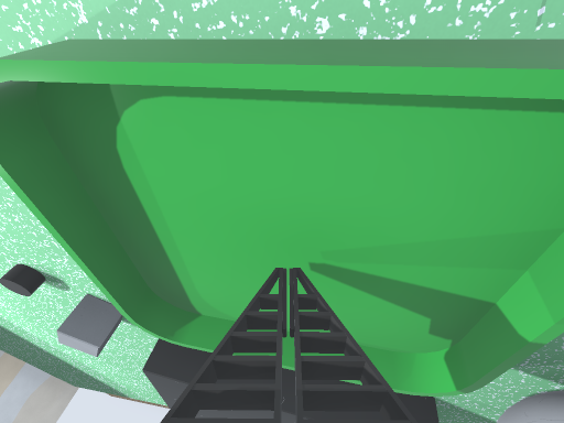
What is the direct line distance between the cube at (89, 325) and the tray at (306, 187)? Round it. 20 centimeters.
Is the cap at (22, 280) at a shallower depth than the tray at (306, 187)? No.
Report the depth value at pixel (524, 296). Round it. 10 centimeters.
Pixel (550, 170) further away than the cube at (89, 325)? No.
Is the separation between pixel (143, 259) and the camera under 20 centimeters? Yes.
